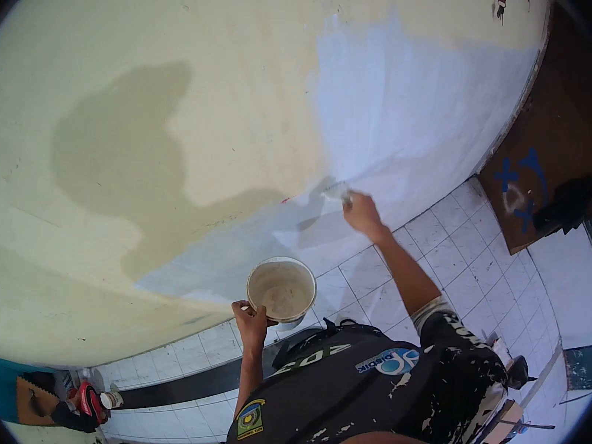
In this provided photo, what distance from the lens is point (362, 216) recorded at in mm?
487

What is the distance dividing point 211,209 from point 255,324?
0.275 metres

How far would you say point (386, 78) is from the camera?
0.380 meters

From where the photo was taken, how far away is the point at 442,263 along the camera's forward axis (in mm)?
1438

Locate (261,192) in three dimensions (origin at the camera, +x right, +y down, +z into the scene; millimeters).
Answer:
(-80, -70, 527)

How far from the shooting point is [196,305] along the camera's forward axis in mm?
1017

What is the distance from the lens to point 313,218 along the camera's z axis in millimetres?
768

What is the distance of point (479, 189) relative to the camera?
1.631 metres

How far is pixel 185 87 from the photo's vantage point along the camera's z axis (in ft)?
0.789

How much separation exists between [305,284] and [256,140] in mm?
530

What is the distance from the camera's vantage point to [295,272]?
2.508ft

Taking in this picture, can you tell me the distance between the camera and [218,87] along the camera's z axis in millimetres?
268

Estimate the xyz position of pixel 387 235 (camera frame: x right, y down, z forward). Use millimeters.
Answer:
(199, 29, 467)

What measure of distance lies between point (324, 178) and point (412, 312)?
0.398 m

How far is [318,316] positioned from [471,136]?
145.8 centimetres

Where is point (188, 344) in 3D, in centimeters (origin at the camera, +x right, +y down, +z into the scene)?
(-89.9, 103.0, 155.5)
